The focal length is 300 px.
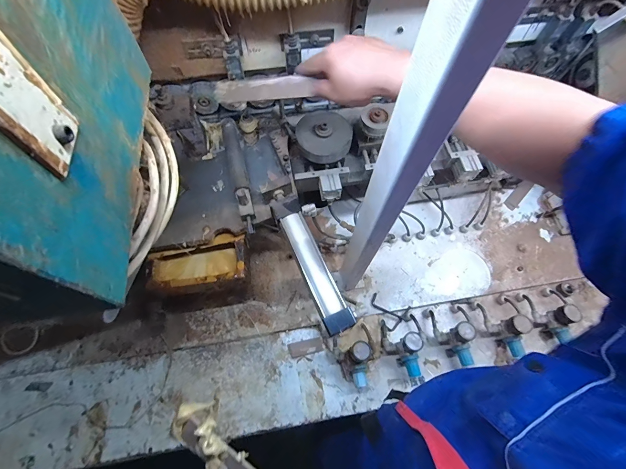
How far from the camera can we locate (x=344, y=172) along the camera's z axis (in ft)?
2.176

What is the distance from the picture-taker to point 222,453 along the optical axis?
1.101 ft

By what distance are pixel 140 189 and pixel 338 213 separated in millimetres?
618

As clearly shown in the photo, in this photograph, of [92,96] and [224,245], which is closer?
[92,96]

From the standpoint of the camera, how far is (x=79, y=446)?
24.90 inches

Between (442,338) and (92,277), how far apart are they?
69.9cm

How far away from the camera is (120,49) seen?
28.5 cm

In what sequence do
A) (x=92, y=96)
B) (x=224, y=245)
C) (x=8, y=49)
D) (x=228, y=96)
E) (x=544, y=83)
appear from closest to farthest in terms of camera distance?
(x=8, y=49) < (x=92, y=96) < (x=544, y=83) < (x=228, y=96) < (x=224, y=245)

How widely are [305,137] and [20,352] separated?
816 millimetres

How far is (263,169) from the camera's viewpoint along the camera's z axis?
633mm

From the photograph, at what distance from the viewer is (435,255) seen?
0.790 metres

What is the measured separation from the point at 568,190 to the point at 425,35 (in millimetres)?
214

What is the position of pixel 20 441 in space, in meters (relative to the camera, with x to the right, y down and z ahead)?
(-0.636, 0.451, 0.645)

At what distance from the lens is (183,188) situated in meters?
0.601

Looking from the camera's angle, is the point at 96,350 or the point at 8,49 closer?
the point at 8,49

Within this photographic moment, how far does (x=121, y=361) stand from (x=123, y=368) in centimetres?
1.7

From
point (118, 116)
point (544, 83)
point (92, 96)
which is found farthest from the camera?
point (544, 83)

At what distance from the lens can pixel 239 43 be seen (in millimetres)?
537

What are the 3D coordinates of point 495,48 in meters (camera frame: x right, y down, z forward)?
(0.105, -0.107, 0.170)

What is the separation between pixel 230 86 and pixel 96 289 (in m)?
0.447

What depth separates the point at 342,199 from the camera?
853 millimetres

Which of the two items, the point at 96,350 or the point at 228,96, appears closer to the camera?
the point at 228,96

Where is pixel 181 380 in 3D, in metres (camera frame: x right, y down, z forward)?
(-0.305, 0.337, 0.685)
